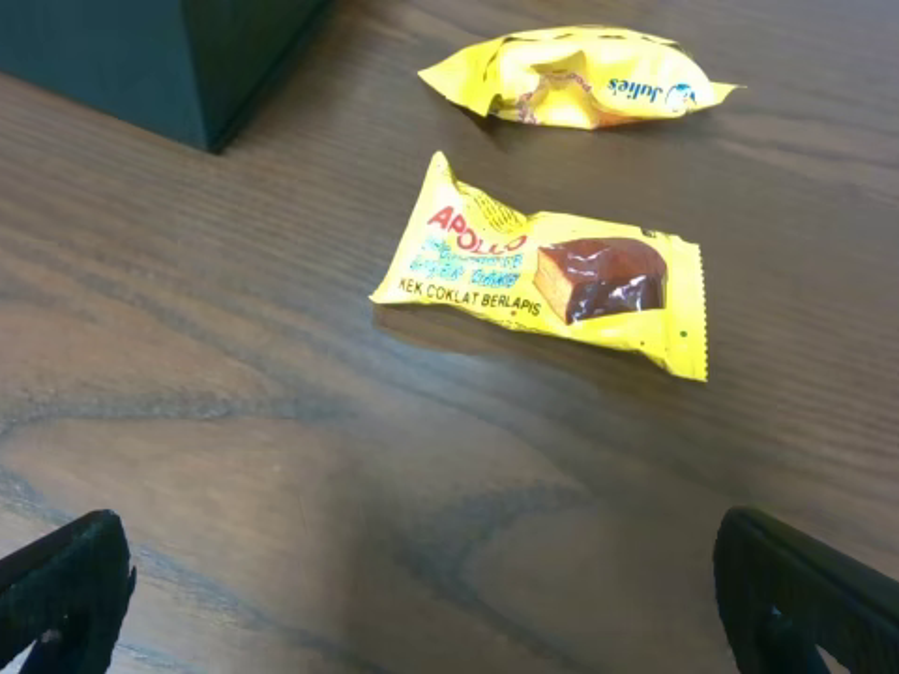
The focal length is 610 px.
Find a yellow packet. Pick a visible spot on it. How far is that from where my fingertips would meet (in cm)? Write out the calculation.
Where the fingertips would meet: pixel (410, 557), depth ≈ 9.5 cm
Yellow packet: pixel (594, 281), depth ≈ 19.5 cm
Ahead = object depth - fingertip depth = 19.5 - 9.5 = 10.0 cm
Right of the fingertips ≈ 5.9 cm
Down from the fingertips ≈ -5.2 cm
Distance = √(ahead² + right² + down²) = √(10.0² + 5.9² + (-5.2)²) = 12.7 cm
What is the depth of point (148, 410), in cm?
18.1
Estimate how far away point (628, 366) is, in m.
0.211
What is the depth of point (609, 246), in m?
0.197
